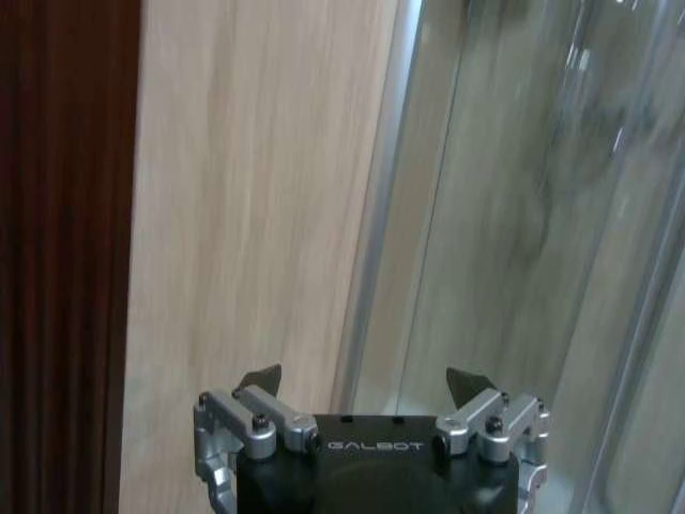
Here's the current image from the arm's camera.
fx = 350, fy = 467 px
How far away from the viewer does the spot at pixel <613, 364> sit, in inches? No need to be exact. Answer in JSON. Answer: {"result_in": 22}
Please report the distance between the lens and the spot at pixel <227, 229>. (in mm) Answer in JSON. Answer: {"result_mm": 296}
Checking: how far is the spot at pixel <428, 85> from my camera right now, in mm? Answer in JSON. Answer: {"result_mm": 579}
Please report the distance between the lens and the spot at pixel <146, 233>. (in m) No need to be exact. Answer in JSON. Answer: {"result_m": 0.23}
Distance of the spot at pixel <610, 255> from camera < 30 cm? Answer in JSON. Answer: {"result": false}
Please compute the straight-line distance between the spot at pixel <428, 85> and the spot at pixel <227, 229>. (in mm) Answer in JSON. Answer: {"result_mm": 419}
